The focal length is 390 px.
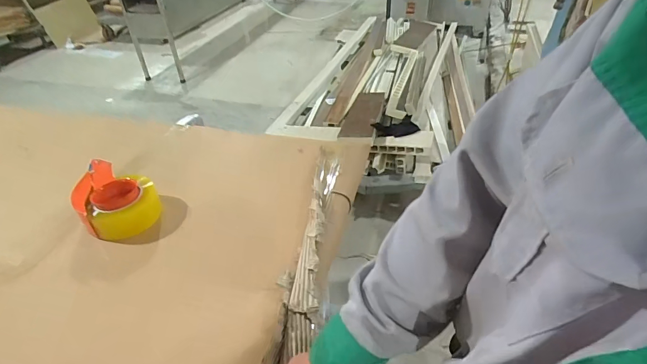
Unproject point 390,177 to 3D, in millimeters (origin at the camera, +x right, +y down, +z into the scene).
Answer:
(278, -17, 1604)

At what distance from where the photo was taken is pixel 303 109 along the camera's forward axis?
2123 mm

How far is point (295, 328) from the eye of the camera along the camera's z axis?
1.658ft

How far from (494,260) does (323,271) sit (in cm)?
31.5

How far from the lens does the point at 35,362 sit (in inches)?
19.63

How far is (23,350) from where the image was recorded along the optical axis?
51.2 cm

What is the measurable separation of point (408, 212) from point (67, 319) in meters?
0.511

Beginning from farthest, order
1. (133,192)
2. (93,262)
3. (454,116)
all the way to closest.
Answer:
(454,116)
(133,192)
(93,262)

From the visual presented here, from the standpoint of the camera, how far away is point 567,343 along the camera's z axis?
0.214 m

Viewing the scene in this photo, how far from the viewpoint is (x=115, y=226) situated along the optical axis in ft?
2.165

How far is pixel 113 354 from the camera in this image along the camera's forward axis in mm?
511

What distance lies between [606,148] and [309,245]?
0.462m

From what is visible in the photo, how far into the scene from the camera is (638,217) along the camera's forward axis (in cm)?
16.9

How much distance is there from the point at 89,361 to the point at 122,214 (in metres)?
0.238

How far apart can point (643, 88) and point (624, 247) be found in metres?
0.072

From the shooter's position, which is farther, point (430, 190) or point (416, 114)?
point (416, 114)

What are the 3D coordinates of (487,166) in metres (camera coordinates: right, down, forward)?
(0.129, -0.012, 0.305)

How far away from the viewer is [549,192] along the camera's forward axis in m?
0.200

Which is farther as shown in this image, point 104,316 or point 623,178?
point 104,316

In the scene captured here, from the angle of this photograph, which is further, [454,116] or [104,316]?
[454,116]

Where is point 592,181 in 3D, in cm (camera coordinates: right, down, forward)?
(12.7, 0.0, 18.3)

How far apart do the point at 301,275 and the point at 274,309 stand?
61 mm

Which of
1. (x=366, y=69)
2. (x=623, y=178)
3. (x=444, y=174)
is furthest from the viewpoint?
(x=366, y=69)
